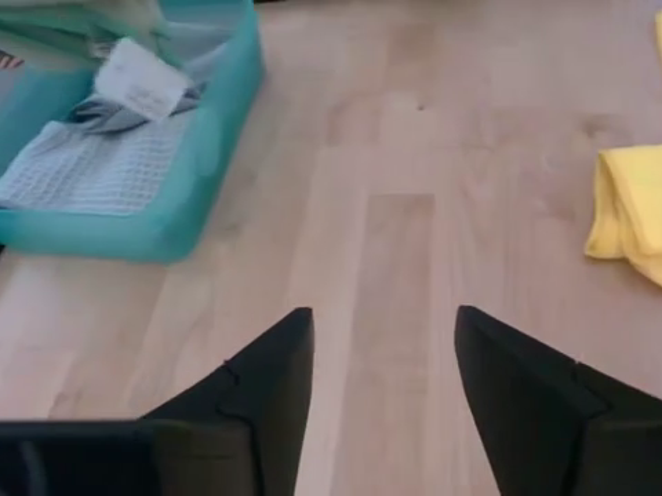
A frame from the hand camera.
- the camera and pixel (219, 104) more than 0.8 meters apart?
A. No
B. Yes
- A.
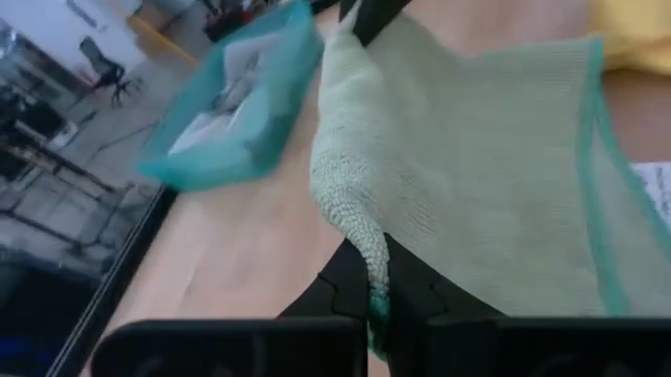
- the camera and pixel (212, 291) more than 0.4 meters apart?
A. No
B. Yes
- A.
